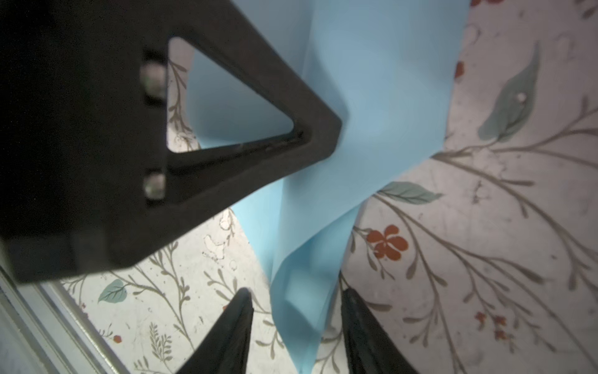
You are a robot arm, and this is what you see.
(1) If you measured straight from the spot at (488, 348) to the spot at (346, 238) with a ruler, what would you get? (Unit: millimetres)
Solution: Straight line: 67 mm.
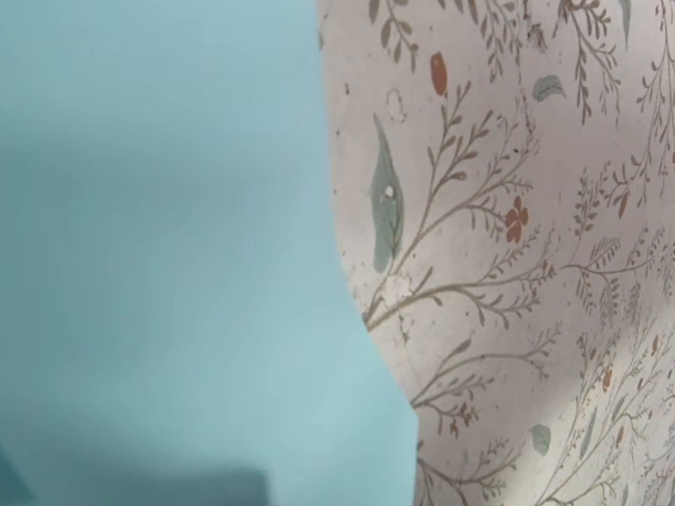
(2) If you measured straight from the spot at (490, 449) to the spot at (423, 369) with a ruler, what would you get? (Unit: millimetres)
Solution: Straight line: 60 mm.
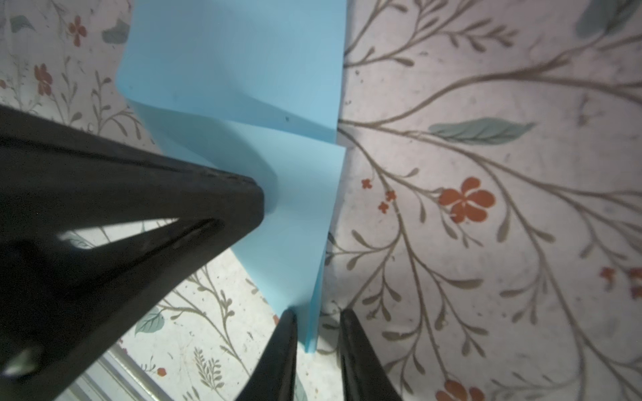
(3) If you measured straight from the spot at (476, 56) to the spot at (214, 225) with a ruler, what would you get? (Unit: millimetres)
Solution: Straight line: 99 mm.
